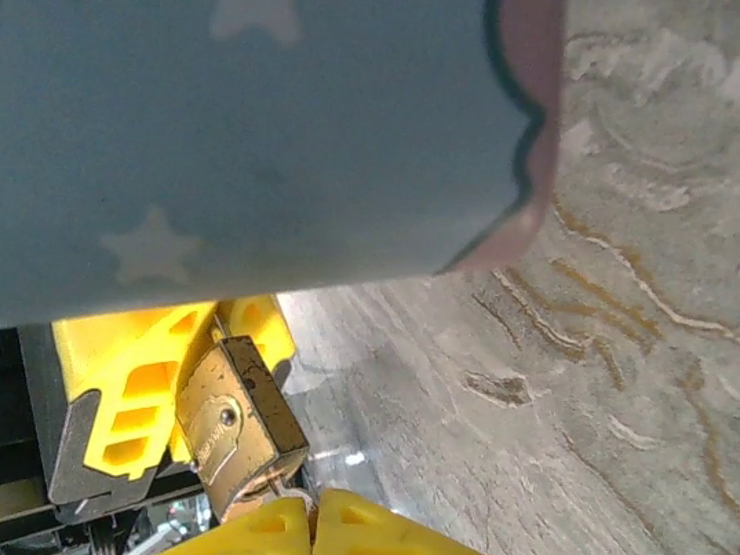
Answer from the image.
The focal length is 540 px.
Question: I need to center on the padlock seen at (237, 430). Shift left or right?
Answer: Left.

